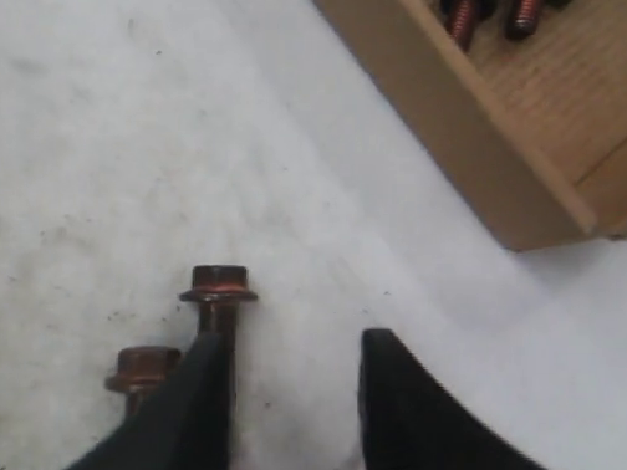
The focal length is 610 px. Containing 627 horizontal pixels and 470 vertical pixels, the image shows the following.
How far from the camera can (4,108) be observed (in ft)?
0.53

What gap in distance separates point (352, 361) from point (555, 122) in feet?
0.34

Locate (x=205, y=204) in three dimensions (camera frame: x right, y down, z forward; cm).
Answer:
(-3.1, -0.9, 17.2)

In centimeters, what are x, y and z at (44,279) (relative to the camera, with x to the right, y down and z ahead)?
(-7.0, 1.1, 15.9)

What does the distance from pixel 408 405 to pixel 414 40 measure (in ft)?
0.34

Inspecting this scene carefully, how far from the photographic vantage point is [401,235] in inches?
7.27

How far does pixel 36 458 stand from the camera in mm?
152

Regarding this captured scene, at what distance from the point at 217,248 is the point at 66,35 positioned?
0.242 ft

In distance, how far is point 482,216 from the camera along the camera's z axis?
0.19m

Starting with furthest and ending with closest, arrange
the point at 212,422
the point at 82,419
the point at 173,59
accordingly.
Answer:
1. the point at 173,59
2. the point at 82,419
3. the point at 212,422

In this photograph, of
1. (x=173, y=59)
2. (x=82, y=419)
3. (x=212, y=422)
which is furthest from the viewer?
(x=173, y=59)

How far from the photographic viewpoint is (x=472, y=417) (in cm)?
8.8

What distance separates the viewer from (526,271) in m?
0.19

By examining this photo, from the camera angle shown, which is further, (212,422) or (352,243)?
(352,243)

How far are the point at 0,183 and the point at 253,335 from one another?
0.257 ft

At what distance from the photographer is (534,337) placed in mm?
190

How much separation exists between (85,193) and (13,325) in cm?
3.8

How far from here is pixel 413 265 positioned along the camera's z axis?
184 mm

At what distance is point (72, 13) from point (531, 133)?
0.479 ft

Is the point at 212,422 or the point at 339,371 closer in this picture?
the point at 212,422

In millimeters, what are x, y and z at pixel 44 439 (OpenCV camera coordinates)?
(-67, 51, 153)

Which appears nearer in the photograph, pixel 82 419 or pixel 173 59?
pixel 82 419

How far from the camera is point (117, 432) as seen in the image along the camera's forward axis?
0.08 meters
